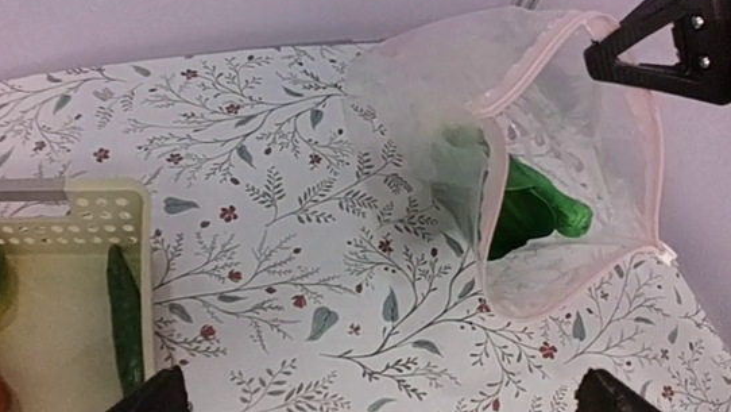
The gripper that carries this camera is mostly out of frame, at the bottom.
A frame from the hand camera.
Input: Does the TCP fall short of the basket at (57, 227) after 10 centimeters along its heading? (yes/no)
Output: Yes
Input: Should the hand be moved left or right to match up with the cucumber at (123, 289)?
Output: Left
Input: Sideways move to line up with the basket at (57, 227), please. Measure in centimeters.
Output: Left: 24.4 centimeters
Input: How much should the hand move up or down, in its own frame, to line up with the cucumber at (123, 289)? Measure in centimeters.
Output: Down: 11.6 centimeters
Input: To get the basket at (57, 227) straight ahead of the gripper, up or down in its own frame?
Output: Down
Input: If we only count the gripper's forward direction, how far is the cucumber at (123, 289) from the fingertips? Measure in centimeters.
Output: 16.0 centimeters
